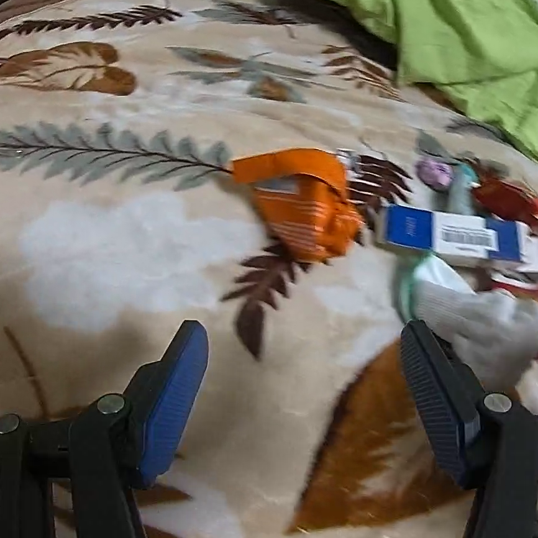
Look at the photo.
the orange chip bag at pixel [300, 186] width estimate (metres) = 0.054
